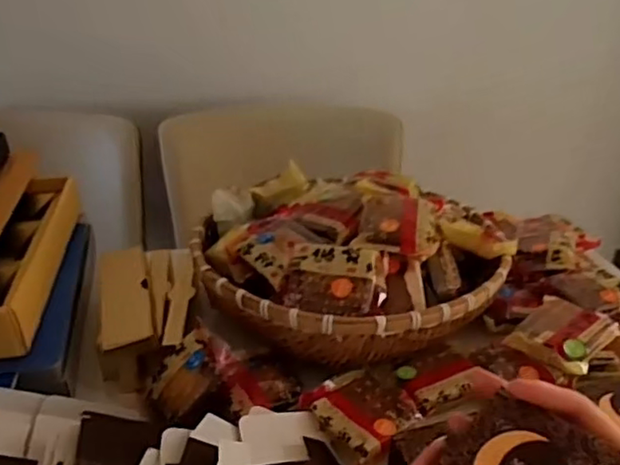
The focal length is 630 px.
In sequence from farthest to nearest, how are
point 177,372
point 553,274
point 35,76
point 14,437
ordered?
point 35,76 → point 553,274 → point 177,372 → point 14,437

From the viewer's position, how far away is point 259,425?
1.802 feet

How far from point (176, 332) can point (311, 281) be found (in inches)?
6.25

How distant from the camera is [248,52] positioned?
5.046 ft

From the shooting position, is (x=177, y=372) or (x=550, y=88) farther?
(x=550, y=88)

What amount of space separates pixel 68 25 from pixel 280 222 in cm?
97.0

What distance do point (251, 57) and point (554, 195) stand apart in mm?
844

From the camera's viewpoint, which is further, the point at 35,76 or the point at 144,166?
the point at 35,76

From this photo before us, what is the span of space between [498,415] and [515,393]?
18 mm

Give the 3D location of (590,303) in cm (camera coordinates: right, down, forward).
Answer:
(31.3, 8.0, 68.0)

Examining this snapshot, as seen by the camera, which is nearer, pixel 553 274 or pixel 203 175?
pixel 553 274

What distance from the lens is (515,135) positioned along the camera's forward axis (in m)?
1.582

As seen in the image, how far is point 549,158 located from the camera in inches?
62.33

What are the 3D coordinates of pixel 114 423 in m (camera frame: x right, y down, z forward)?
(-0.158, 0.156, 0.512)

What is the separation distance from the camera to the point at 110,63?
4.802 ft

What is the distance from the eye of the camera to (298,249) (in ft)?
2.075

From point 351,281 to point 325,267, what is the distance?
3.1 cm

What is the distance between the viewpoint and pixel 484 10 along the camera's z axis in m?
1.481

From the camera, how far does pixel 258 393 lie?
0.588 meters

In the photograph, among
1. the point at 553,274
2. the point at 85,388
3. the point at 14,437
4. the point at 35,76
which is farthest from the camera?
the point at 35,76

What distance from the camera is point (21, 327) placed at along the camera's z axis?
0.559m

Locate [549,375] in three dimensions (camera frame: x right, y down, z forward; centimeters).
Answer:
(23.9, 14.3, 60.8)

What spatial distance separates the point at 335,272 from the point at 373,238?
0.188 feet
